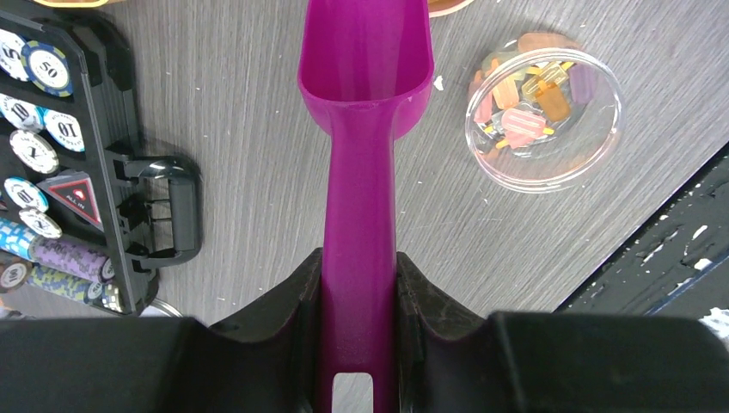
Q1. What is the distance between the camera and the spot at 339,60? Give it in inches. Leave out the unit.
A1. 6.1

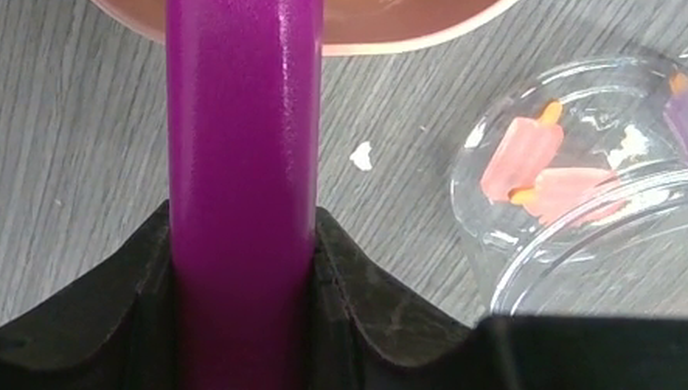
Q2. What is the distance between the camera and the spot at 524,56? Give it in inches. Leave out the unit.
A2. 7.5

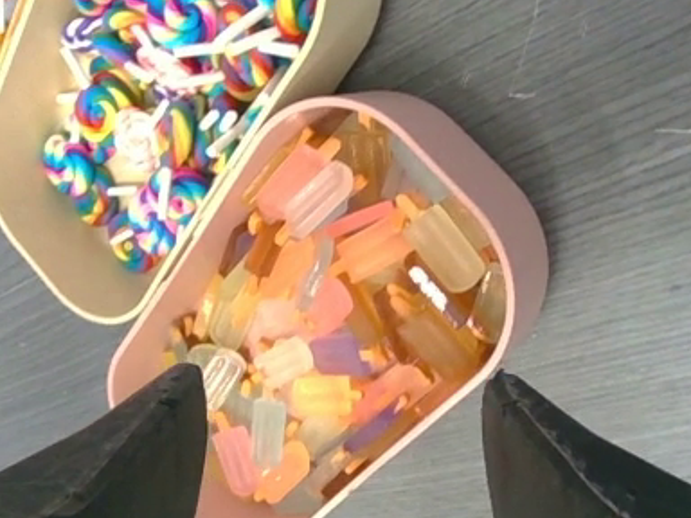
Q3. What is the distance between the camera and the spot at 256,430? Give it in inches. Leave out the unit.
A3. 12.1

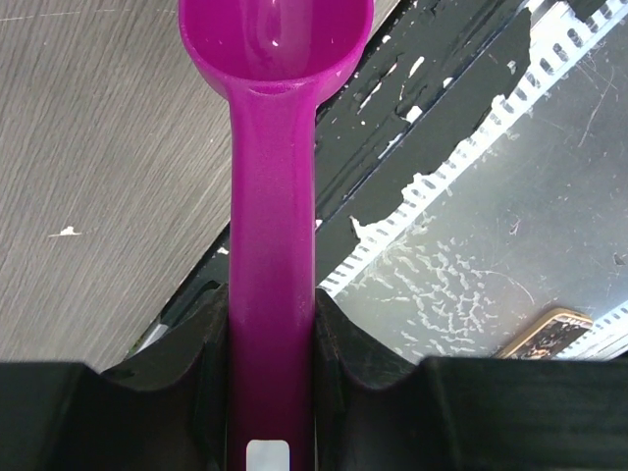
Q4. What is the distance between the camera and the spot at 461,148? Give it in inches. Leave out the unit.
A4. 13.1

